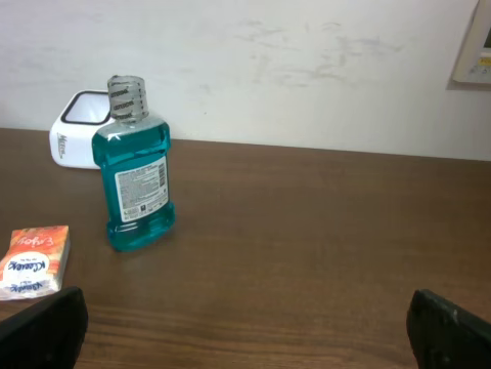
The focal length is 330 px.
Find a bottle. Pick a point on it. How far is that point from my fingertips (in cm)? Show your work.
Where the fingertips would meet: at (244, 305), depth ≈ 9.5 cm
Bottle: at (131, 142), depth ≈ 30.5 cm
Ahead = object depth - fingertip depth = 30.5 - 9.5 = 21.0 cm
Right of the fingertips ≈ -10.5 cm
Down from the fingertips ≈ -7.2 cm
Distance = sqrt(ahead^2 + right^2 + down^2) = sqrt(21.0^2 + (-10.5)^2 + (-7.2)^2) = 24.6 cm
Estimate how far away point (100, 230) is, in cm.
38.5
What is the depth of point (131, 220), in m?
0.34
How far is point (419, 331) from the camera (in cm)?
8.8
